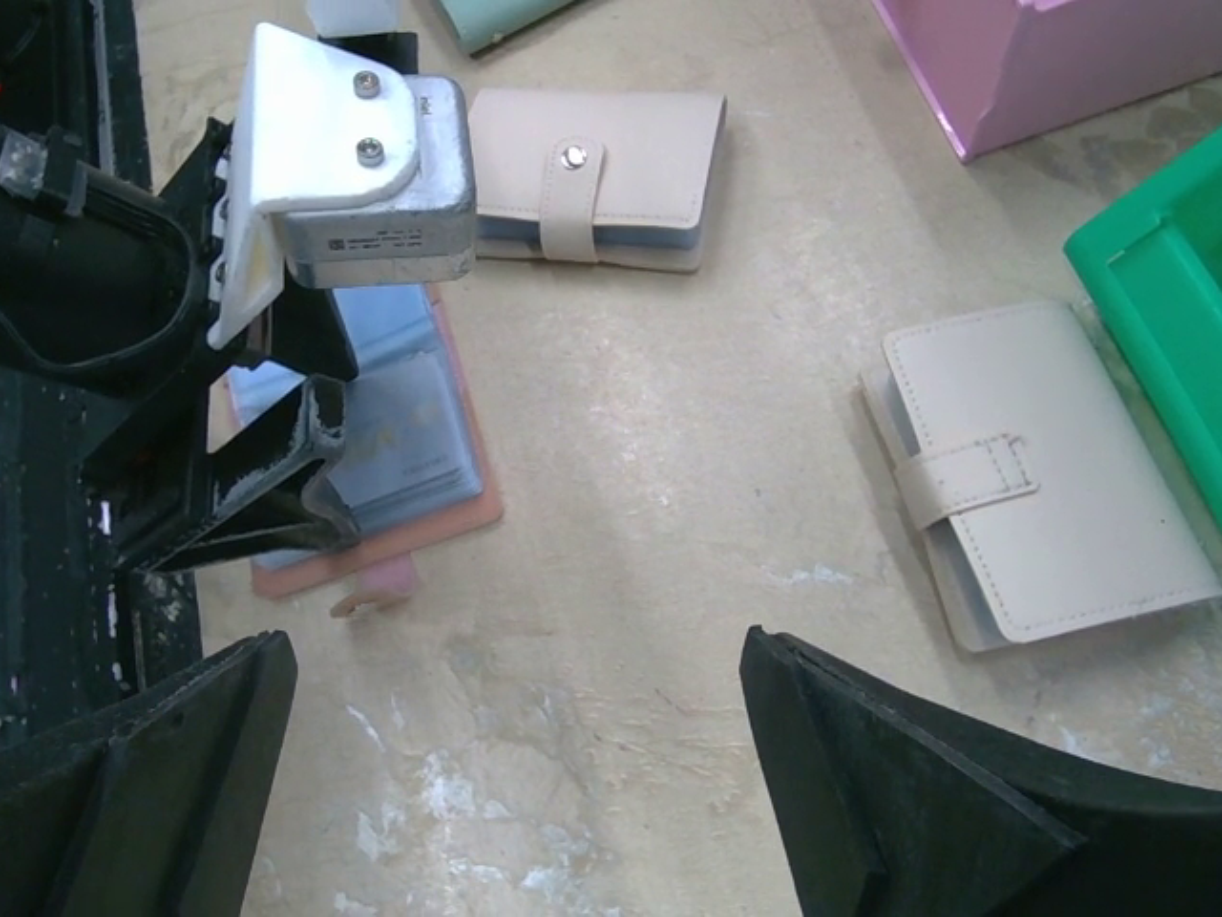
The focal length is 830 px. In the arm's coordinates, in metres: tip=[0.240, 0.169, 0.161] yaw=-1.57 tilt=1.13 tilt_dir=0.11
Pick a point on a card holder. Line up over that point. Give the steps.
Card holder: at (1062, 549)
Going straight down, the gripper lands at: (616, 734)
Error right in the image ≈ 0.139 m
Error up in the image ≈ 0.046 m
Image right, in the arm's axes = (cos(yaw), sin(yaw)) = (cos(-1.57), sin(-1.57)) = (0.001, -1.000)
Image up, in the arm's axes = (-sin(yaw), cos(yaw)) = (1.000, 0.001)
Move = error right · image right + error up · image up = 0.139 · (0.001, -1.000) + 0.046 · (1.000, 0.001) = (0.046, -0.139) m
Goal = tip + move = (0.240, 0.169) + (0.046, -0.139) = (0.286, 0.030) m
Distance to move = √(0.046² + (-0.139)²) = 0.146 m
Lined up already (within 0.02 m)? 0.146 ≥ 0.02, so no
